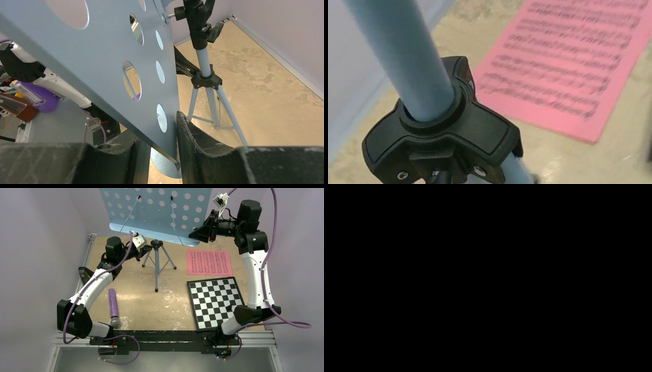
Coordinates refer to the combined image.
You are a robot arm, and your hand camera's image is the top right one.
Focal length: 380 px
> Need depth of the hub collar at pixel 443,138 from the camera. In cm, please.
13.9 cm or so.
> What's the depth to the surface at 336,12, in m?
Roughly 0.551 m.
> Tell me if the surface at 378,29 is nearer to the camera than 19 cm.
yep
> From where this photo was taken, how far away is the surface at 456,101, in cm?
Estimated at 14.4 cm.
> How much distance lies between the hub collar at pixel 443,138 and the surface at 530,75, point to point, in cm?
Roughly 44.3 cm in a straight line.
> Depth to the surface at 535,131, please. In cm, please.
50.8 cm from the camera.
